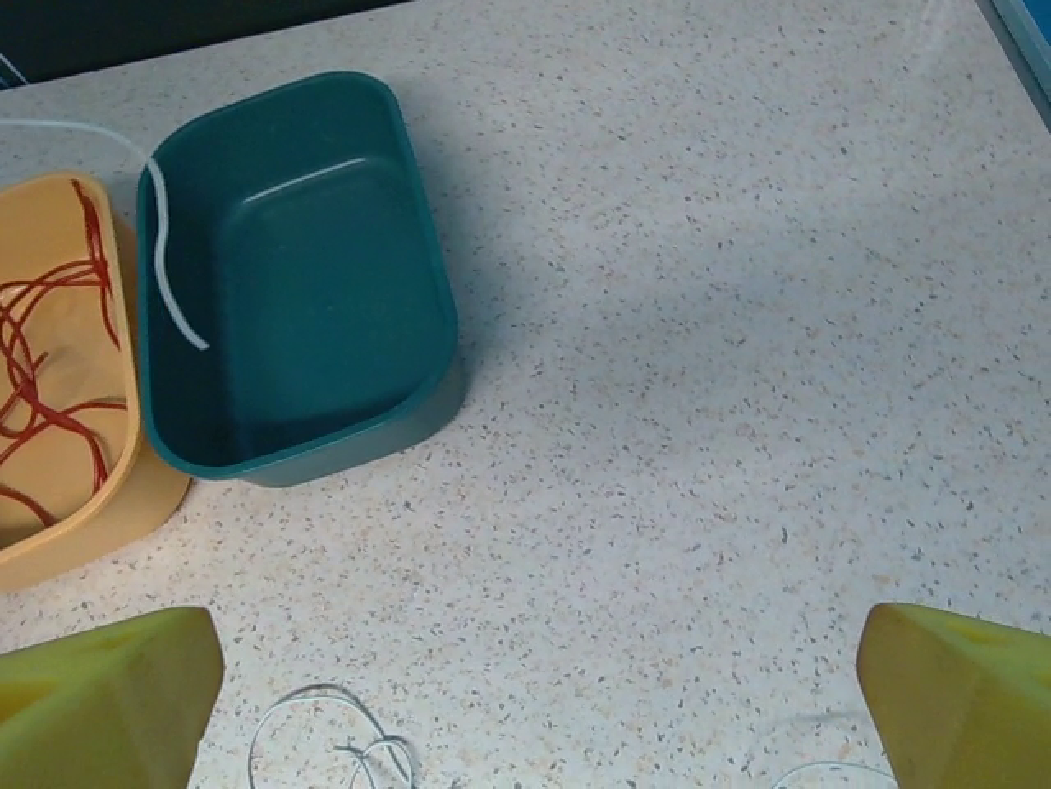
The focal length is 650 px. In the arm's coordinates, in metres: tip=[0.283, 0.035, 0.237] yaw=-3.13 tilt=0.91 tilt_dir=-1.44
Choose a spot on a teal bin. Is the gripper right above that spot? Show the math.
Teal bin: pixel (304, 267)
Going straight down, the gripper lands at: (610, 684)
Gap right in the picture ≈ -0.183 m
Gap up in the picture ≈ 0.248 m
Picture right, in the arm's axes = (cos(yaw), sin(yaw)) = (cos(-3.13), sin(-3.13)) = (-1.000, -0.012)
Picture up, in the arm's axes = (-sin(yaw), cos(yaw)) = (0.012, -1.000)
Move = gap right × picture right + gap up × picture up = -0.183 × (-1.000, -0.012) + 0.248 × (0.012, -1.000) = (0.186, -0.246) m
Goal = tip + move = (0.283, 0.035) + (0.186, -0.246) = (0.469, -0.211) m
Distance to move = √(0.186² + (-0.246)²) = 0.308 m
Lined up (within 0.02 m)? 0.308 ≥ 0.02, so no
